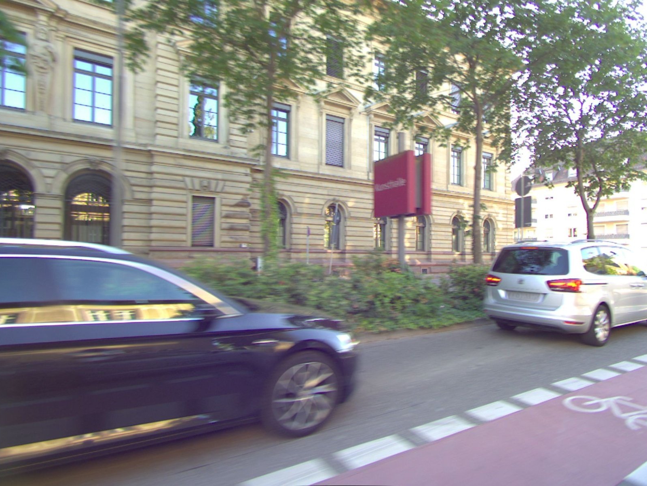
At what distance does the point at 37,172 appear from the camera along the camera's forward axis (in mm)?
15191

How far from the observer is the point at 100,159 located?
16.2 meters

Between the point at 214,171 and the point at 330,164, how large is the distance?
6882 millimetres

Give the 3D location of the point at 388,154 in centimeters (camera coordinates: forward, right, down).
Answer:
(866, 144, -186)

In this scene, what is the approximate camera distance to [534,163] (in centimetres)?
1579

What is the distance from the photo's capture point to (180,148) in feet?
56.4

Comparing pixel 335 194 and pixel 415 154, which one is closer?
pixel 415 154

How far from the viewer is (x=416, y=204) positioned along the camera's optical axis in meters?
8.52

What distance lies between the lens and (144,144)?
16589mm

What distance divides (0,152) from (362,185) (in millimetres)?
16308

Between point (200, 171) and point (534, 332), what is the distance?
48.8 ft

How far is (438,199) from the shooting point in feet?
88.4

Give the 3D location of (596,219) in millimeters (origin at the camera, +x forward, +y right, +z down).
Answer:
(48229, 34462, -2851)

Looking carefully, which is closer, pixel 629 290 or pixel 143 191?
pixel 629 290

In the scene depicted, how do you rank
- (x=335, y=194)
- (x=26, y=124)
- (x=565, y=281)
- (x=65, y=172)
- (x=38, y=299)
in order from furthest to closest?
(x=335, y=194), (x=65, y=172), (x=26, y=124), (x=565, y=281), (x=38, y=299)

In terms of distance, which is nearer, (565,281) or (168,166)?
(565,281)

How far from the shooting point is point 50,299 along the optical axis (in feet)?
8.04

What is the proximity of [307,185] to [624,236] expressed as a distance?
142 ft

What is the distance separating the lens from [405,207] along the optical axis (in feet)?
26.9

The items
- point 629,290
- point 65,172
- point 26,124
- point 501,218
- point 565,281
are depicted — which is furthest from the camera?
point 501,218

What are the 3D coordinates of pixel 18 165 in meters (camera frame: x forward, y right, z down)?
(15.34, -11.17, -2.74)

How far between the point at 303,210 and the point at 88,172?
1013cm

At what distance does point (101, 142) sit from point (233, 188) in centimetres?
532
